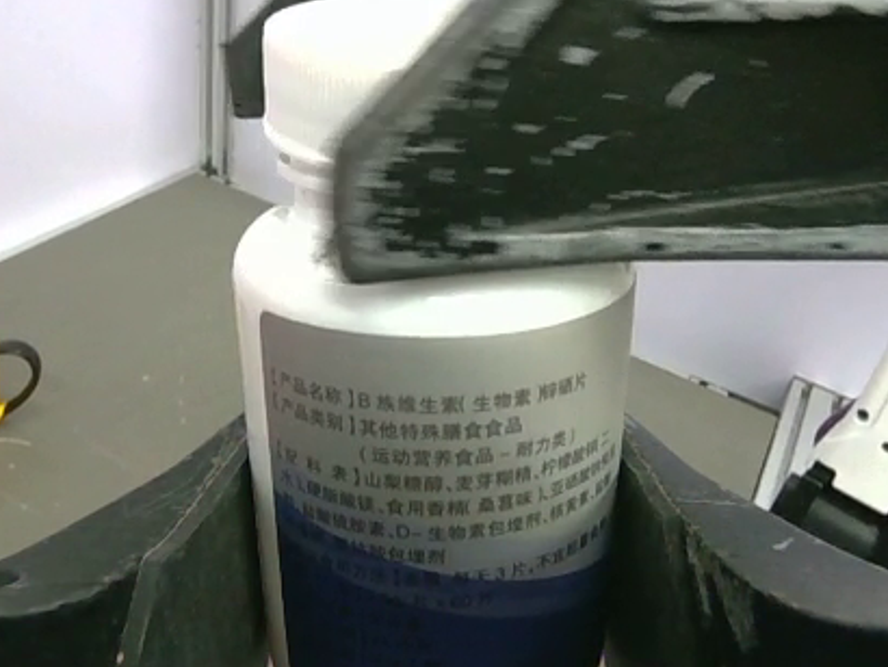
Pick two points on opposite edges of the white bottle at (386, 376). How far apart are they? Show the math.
Real span ≈ 4.4 cm
Endpoints: (245, 376), (624, 376)
Apparent span = 624 − 245 = 379 px
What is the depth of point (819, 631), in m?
0.06
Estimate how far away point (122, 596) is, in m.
0.07
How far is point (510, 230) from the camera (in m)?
0.08
